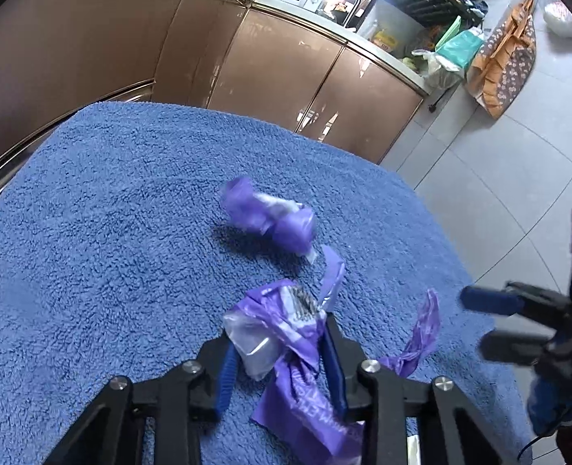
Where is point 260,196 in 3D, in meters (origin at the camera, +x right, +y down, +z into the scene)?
(-0.015, -0.022, 0.150)

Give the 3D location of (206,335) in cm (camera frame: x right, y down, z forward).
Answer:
(-3.9, 5.0, 11.1)

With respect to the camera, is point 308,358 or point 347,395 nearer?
point 347,395

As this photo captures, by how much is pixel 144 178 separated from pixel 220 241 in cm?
8.2

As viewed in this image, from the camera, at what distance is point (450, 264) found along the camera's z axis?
1.020 feet

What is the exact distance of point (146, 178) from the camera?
16.8 cm

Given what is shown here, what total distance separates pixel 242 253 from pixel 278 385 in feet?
0.30

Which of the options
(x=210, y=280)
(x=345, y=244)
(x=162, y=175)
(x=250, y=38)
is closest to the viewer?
(x=210, y=280)

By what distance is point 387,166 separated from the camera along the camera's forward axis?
44.88 inches

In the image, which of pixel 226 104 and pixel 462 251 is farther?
pixel 226 104

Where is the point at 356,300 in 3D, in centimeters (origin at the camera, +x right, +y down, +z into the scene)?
(5.3, 5.0, 17.5)

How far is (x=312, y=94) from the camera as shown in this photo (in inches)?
40.00

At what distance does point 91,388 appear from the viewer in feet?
0.22

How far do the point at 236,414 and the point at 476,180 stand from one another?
1027 millimetres

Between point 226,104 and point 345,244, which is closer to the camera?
point 345,244

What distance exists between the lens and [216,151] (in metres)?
0.23

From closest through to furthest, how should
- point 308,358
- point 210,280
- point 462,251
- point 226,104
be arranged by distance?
point 308,358 < point 210,280 < point 462,251 < point 226,104

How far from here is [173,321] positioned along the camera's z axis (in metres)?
0.11

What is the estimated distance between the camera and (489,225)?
63.2 centimetres

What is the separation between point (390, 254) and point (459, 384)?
151mm

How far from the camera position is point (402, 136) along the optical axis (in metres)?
1.08

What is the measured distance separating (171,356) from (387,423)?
0.09 meters

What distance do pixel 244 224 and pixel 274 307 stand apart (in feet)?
0.21
